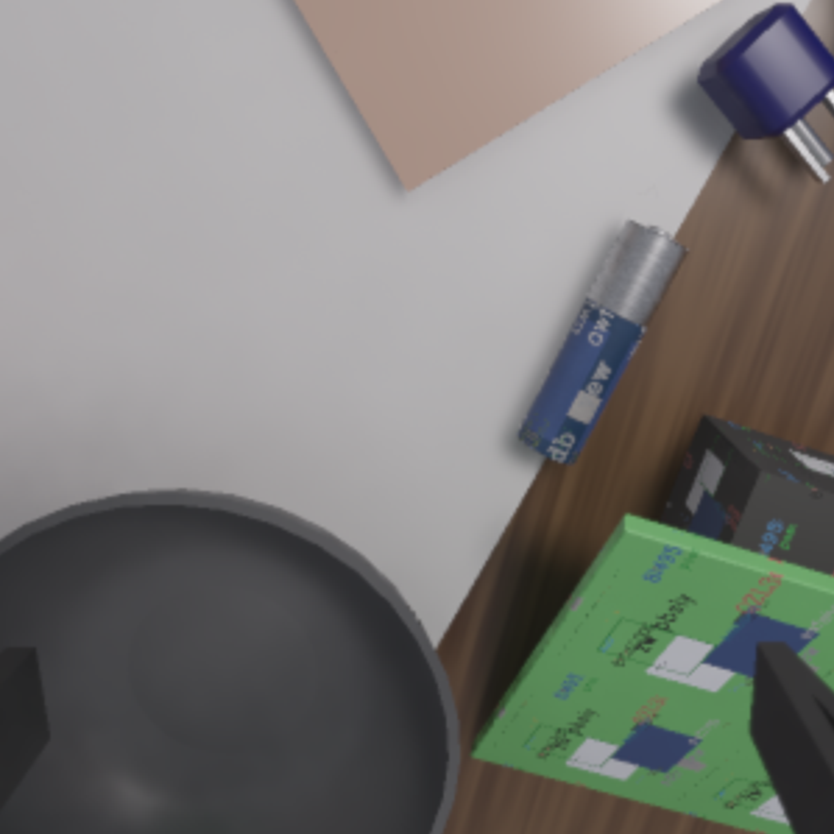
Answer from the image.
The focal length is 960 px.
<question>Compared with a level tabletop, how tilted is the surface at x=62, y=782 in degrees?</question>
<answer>46°</answer>
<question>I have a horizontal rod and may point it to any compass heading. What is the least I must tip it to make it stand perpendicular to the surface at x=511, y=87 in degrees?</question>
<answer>90°</answer>
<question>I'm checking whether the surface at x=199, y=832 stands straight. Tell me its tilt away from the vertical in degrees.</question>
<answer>47°</answer>
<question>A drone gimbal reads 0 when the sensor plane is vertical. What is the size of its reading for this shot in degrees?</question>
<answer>76°</answer>
